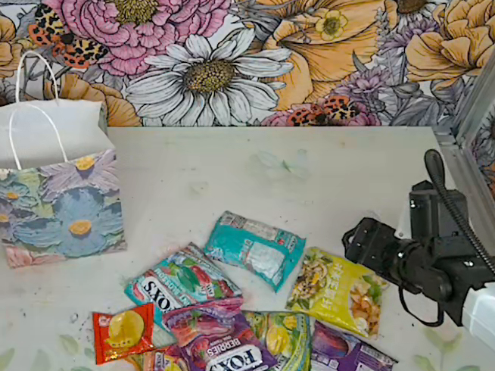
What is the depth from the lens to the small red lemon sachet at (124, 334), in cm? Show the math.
Opposite edges: (92, 339), (155, 329)
True size ~ 10.3 cm
Size in the image = sqrt((155 - 92)**2 + (339 - 329)**2) = 64 px
Focal length ~ 580 px
Distance = focal length * true size / size in the image = 580 * 10.3 / 64 = 93.3 cm
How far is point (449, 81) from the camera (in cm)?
118.5
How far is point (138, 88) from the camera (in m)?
1.188
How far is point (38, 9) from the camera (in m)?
1.053
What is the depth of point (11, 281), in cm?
101.4
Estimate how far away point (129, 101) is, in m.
1.219
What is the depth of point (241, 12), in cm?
105.7
